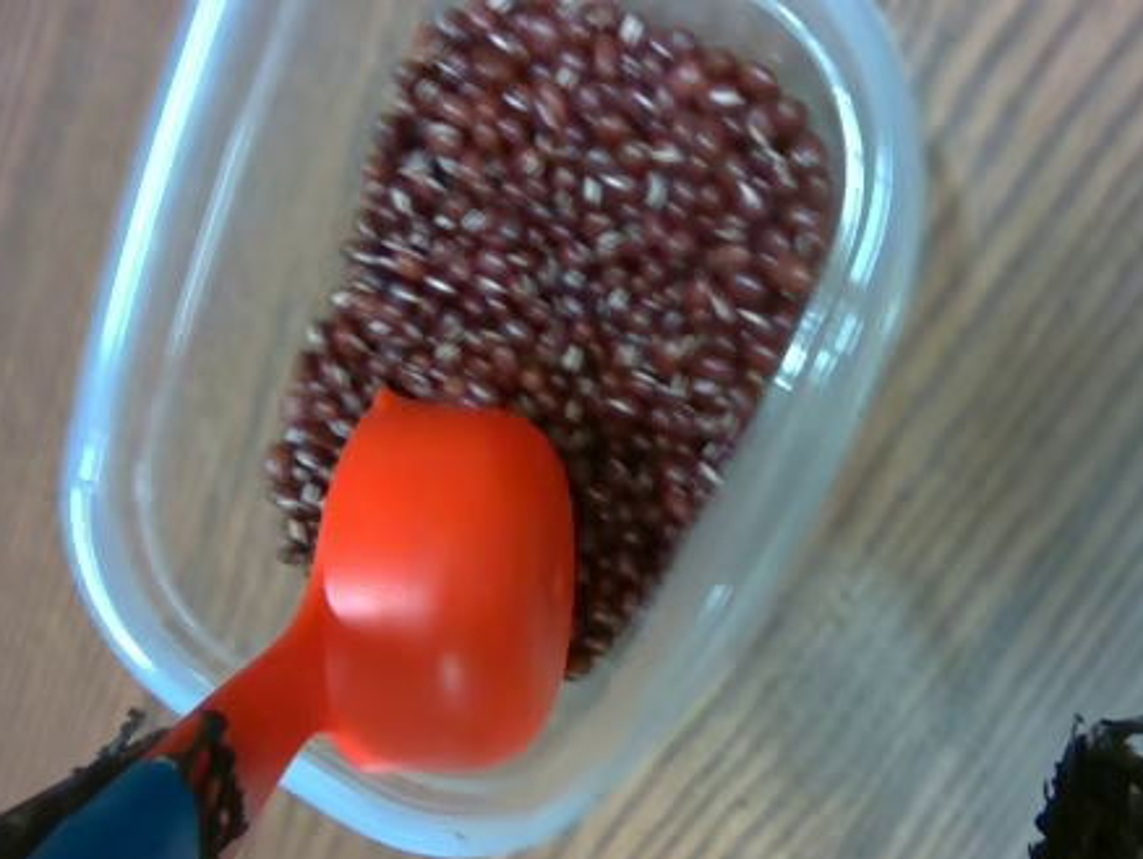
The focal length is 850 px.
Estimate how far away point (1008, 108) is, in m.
0.17
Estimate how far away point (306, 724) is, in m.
0.12
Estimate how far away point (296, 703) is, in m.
0.12
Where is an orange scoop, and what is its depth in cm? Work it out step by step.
Location: (411, 667)
Edges: (312, 572), (544, 718)
Size in pixels = √((544 − 312)² + (718 − 572)²) = 274 px
Physical size ≈ 4.7 cm
Depth = focal length × physical size / size in pixels = 850 × 4.7 / 274 = 14.6 cm
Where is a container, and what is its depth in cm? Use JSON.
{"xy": [243, 197], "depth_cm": 14.6}
